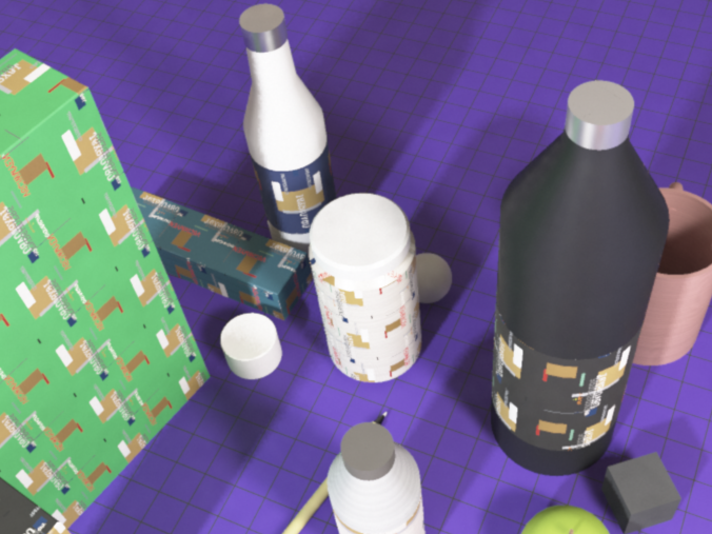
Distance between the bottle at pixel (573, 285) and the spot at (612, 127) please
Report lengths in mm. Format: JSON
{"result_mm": 89}

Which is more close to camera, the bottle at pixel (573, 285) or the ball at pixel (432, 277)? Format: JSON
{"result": "bottle"}

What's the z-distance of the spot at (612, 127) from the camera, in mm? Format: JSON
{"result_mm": 431}

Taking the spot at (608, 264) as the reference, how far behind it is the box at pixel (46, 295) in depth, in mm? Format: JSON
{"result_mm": 72}

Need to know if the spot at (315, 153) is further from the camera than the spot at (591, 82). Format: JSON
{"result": true}

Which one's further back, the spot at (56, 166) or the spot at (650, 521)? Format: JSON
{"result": "spot at (650, 521)"}

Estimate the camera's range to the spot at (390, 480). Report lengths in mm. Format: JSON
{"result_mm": 533}

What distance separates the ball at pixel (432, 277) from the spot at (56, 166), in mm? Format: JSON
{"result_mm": 320}

